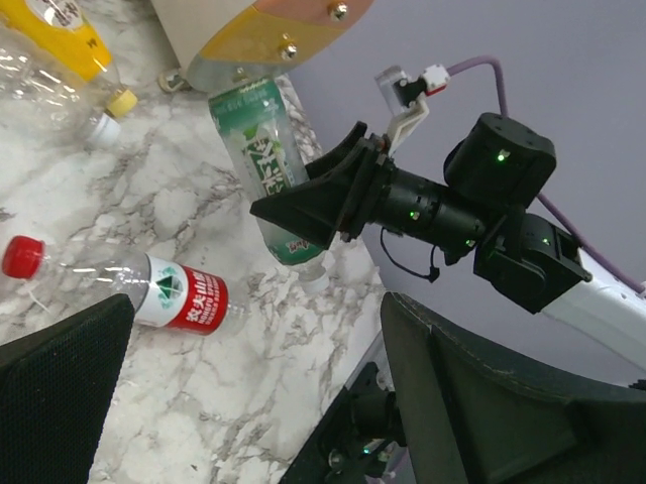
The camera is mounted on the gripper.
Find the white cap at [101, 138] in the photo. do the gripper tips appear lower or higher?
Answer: lower
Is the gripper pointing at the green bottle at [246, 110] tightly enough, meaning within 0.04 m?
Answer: nope
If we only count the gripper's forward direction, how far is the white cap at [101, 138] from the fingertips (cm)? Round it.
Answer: about 26 cm
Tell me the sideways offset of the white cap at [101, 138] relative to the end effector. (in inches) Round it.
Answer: left 6 in
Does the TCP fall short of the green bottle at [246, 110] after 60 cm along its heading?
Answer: nope
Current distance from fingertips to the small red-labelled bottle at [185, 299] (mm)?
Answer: about 260 mm
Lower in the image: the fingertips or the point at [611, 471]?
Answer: the point at [611, 471]
